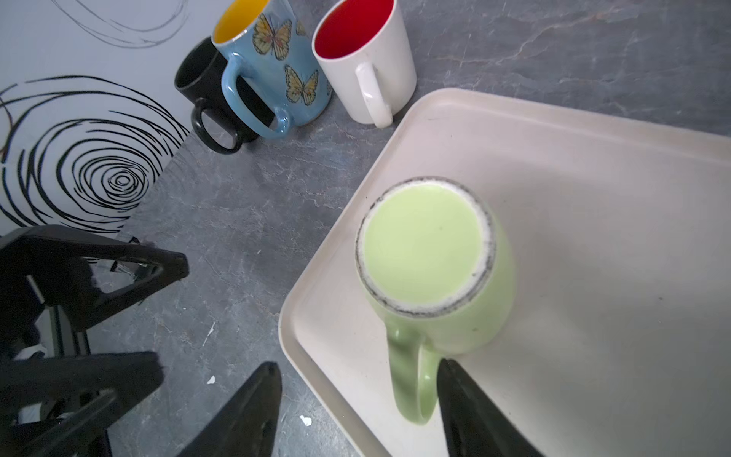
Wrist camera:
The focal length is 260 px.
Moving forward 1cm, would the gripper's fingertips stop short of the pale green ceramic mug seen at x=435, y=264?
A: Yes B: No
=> A
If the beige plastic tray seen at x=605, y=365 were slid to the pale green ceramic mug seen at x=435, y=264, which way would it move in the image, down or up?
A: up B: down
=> A
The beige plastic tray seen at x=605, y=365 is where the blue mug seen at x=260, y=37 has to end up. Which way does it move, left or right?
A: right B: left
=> A
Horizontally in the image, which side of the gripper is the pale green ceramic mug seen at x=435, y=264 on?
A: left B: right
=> B
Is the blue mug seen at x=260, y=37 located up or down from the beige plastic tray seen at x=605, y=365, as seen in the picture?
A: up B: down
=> A
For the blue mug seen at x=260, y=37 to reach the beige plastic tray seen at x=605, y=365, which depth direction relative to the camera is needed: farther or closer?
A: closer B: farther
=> A
